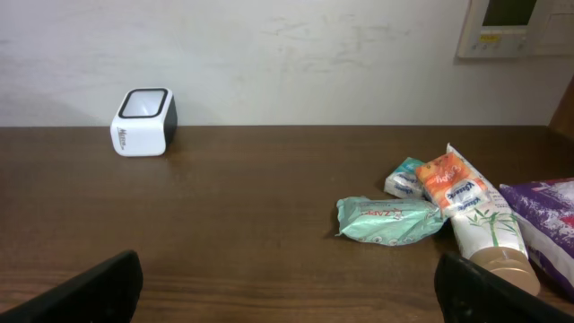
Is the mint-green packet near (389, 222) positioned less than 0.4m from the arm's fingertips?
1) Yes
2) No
1
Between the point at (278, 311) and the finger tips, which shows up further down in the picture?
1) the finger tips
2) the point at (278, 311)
2
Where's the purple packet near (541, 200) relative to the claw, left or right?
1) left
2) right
2
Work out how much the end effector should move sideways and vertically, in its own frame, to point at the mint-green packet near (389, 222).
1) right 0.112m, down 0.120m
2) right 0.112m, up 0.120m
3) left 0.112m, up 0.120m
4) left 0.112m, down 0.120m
1
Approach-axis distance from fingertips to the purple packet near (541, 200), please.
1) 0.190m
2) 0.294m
1
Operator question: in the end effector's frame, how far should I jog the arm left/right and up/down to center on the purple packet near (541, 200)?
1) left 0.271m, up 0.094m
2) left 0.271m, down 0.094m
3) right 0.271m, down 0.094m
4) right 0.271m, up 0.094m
3
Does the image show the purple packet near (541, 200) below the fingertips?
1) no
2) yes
1
